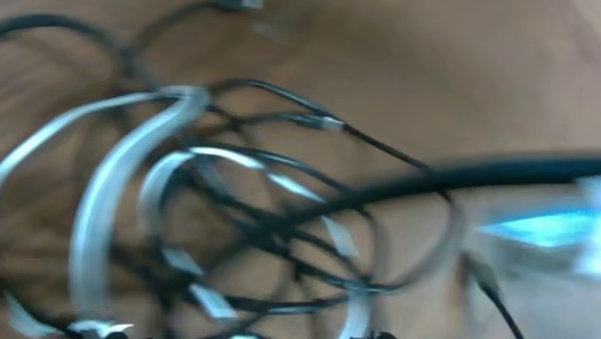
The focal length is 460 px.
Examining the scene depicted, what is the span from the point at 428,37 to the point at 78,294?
1.265 feet

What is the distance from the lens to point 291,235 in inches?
10.82

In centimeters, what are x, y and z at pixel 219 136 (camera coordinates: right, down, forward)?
(-4.9, -2.0, 27.4)

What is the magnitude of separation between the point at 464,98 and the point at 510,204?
10.5cm

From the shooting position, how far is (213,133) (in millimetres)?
272

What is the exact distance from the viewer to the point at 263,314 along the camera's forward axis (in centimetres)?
24.3

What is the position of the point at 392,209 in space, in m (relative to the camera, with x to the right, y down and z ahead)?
(0.064, 0.029, 0.333)

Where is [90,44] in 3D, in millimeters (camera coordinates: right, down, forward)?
(-118, -70, 250)

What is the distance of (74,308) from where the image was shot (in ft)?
0.628

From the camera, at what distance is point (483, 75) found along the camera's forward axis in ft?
1.589

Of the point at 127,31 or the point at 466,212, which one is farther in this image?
the point at 466,212

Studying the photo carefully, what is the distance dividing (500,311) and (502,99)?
22.7 cm

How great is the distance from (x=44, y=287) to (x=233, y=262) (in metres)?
0.095

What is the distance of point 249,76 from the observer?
0.307 meters

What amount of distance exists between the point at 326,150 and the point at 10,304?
0.210m

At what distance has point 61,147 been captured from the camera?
0.714ft

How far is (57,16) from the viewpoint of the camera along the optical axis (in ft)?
0.805

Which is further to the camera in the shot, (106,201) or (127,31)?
(127,31)

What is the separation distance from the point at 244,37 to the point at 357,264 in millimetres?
171

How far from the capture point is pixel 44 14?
241mm

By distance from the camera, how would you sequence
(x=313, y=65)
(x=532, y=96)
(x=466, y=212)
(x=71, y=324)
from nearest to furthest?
(x=71, y=324) < (x=313, y=65) < (x=466, y=212) < (x=532, y=96)

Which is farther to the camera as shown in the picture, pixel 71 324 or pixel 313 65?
pixel 313 65

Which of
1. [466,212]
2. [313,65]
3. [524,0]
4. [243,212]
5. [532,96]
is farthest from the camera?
[524,0]
